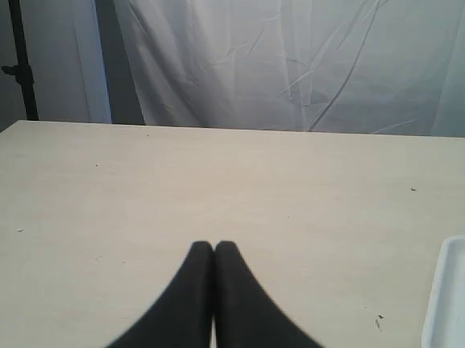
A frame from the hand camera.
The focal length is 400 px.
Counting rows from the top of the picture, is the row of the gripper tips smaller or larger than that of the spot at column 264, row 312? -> Smaller
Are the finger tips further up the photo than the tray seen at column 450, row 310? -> Yes
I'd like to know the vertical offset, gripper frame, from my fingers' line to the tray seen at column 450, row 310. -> Down 159mm
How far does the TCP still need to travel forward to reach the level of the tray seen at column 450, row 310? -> 168mm
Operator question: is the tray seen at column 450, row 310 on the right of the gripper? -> Yes
